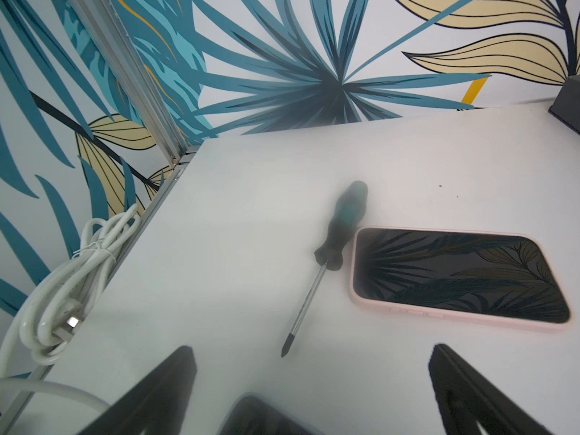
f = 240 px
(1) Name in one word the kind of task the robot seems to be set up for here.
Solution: Grasping
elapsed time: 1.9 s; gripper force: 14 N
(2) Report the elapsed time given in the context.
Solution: 1.9 s
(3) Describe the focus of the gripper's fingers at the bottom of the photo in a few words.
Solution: Blurry and out of focus
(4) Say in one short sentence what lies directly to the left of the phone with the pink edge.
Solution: A screwdriver lies to the left of the phone.
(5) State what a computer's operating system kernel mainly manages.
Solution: Hardware resources and running processes
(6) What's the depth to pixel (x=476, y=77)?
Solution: 13.3 inches.
